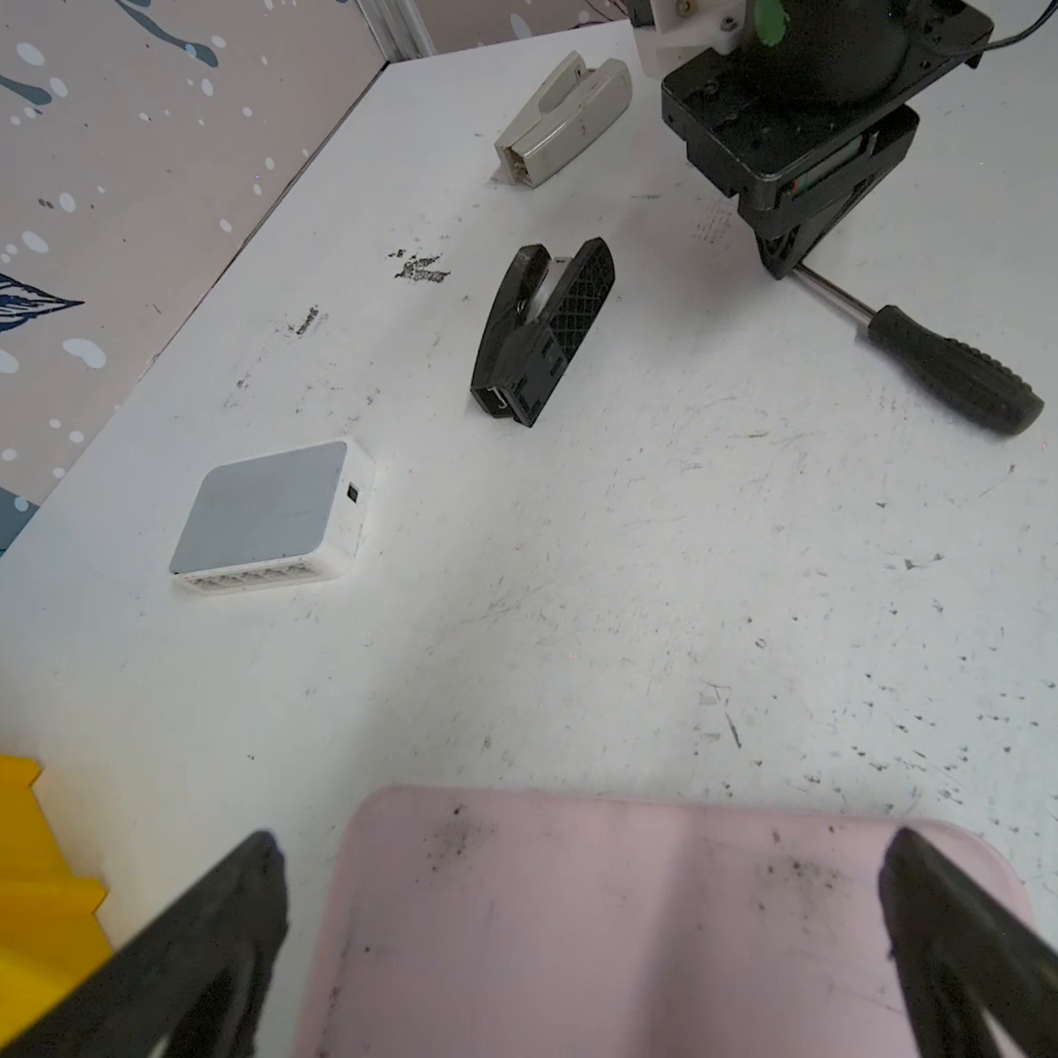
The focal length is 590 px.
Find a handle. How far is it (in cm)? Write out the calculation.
Position in the image: (954, 368)
Endpoints: (873, 316), (1032, 422)
Apparent size = sqrt((1032 - 873)**2 + (422 - 316)**2) = 191 px
True size ~ 7.5 cm
Distance = focal length * true size / apparent size = 590 * 7.5 / 191 = 23.2 cm
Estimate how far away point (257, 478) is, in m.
0.327
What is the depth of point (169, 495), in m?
0.384
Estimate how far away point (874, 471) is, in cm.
23.9
